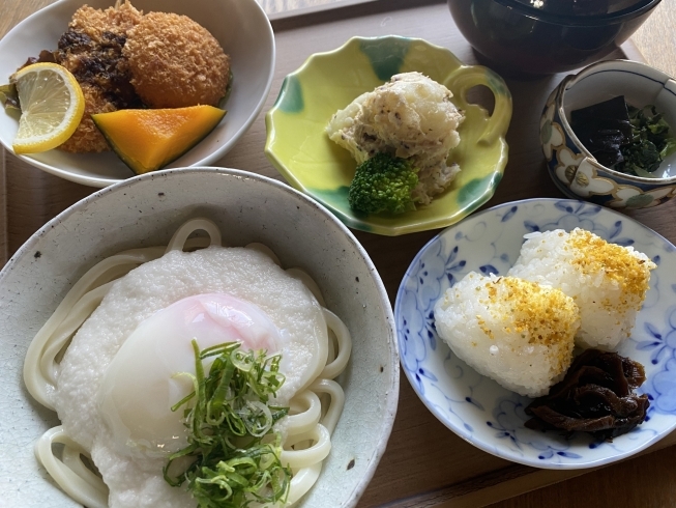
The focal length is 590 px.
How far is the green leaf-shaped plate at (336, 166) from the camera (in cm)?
36.6
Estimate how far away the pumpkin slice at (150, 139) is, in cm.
33.5
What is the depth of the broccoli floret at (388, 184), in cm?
32.9
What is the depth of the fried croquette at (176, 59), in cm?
35.5
